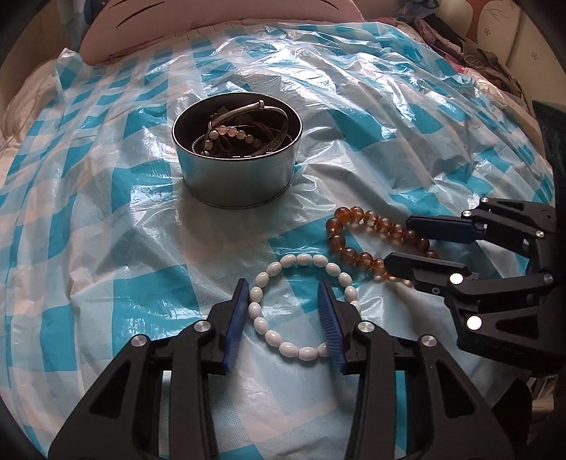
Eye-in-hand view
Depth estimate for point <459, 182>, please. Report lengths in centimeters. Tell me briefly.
The z-distance from the camera to point <459, 182> is 18.7 centimeters.
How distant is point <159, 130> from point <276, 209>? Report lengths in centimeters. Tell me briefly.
A straight line from point <276, 209> to point <159, 130> would be 15.8 centimeters long.
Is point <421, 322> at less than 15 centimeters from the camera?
Yes
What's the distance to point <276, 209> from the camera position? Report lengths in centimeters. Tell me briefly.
Along the camera's viewing axis, point <276, 209> is 15.8 centimeters out.
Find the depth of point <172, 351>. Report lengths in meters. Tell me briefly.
Point <172, 351> lies at roughly 0.068 meters from the camera.
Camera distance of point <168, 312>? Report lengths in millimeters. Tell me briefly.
The camera is separated from point <168, 312> by 108 millimeters.
